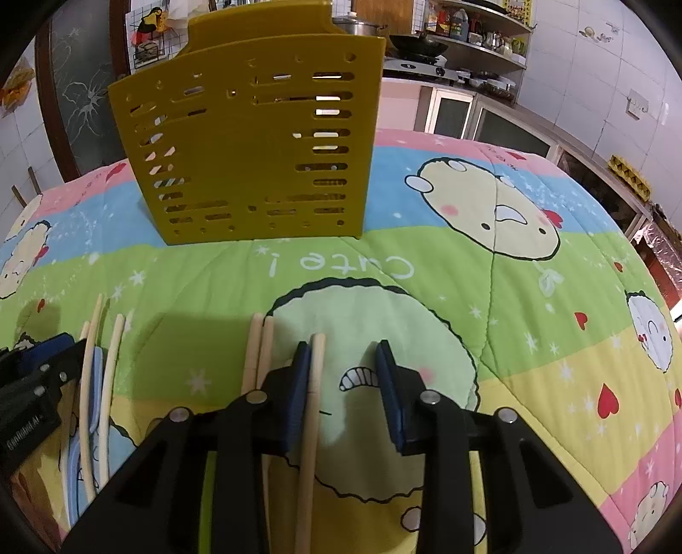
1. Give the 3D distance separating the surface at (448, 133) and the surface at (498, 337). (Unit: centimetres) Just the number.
146
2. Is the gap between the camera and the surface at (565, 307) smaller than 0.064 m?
no
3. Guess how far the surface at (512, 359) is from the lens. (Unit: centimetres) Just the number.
12
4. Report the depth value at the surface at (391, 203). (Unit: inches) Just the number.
8
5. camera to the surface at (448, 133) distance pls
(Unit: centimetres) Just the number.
120
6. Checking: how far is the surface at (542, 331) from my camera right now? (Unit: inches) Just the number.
5
